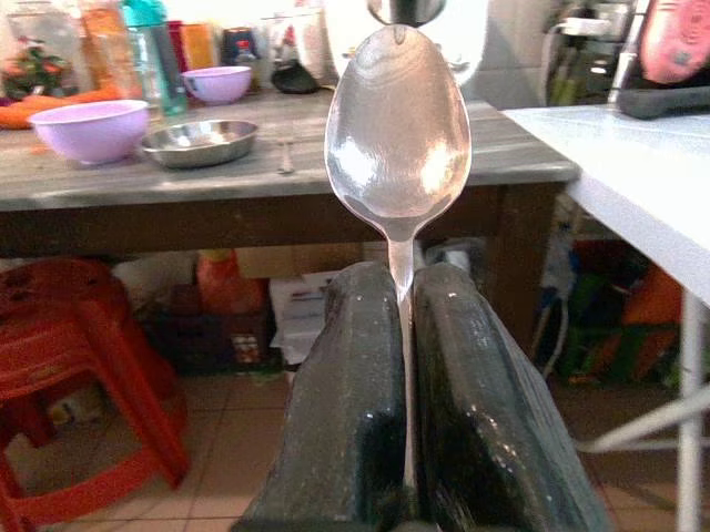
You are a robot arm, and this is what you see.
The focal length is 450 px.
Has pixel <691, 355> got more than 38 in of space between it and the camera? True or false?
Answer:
false
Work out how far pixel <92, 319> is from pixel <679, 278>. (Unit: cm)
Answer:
87.1 cm
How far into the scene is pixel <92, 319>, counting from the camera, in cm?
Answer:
81.6 cm
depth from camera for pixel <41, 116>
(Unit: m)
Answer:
0.582 m
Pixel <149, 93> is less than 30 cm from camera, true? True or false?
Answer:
false
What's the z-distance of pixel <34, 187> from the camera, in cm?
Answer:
51.8 cm
